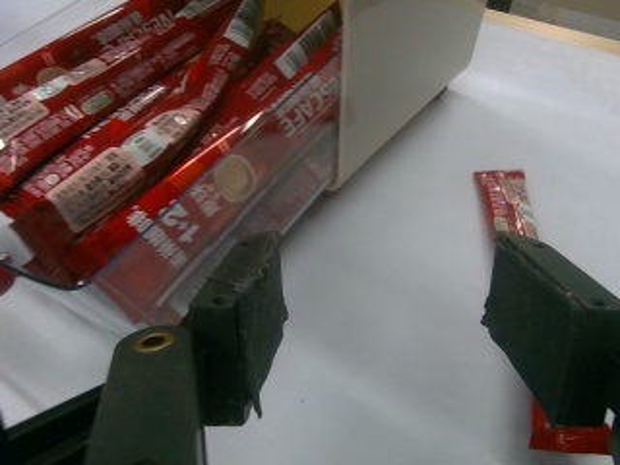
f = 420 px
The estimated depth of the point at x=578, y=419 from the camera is 0.070 meters.
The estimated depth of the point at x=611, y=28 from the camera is 1.264 meters.
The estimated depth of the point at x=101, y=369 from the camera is 0.159 meters.
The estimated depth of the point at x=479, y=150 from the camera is 0.242 meters.
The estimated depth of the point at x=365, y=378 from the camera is 0.153 meters.
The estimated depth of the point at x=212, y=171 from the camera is 0.133 meters.
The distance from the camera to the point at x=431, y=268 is 0.185 meters.
